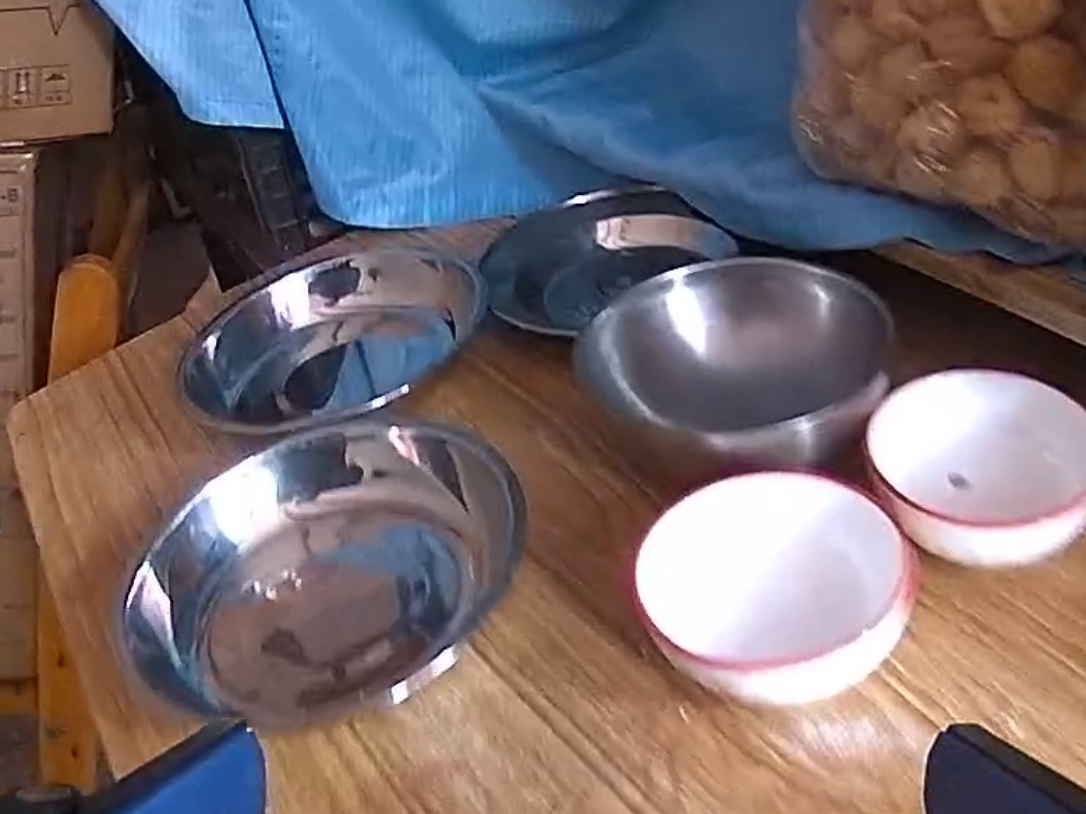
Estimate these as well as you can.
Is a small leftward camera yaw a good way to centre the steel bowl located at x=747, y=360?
no

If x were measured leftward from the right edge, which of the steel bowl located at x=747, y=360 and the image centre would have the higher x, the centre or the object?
the centre

